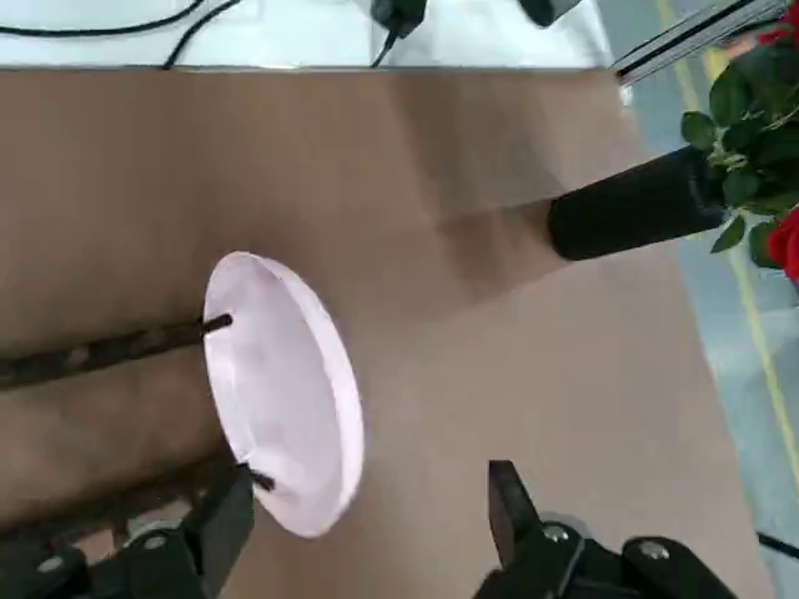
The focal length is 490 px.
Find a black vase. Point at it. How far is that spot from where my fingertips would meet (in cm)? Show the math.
Where the fingertips would meet: pixel (374, 471), depth ≈ 15.6 cm
Black vase: pixel (662, 200), depth ≈ 52.4 cm
Ahead = object depth − fingertip depth = 52.4 − 15.6 = 36.8 cm
Right of the fingertips ≈ 29.3 cm
Down from the fingertips ≈ -16.5 cm
Total distance = √(ahead² + right² + down²) = √(36.8² + 29.3² + (-16.5)²) = 49.8 cm
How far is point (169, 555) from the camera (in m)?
0.095
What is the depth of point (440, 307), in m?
0.530
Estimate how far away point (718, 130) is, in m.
0.492
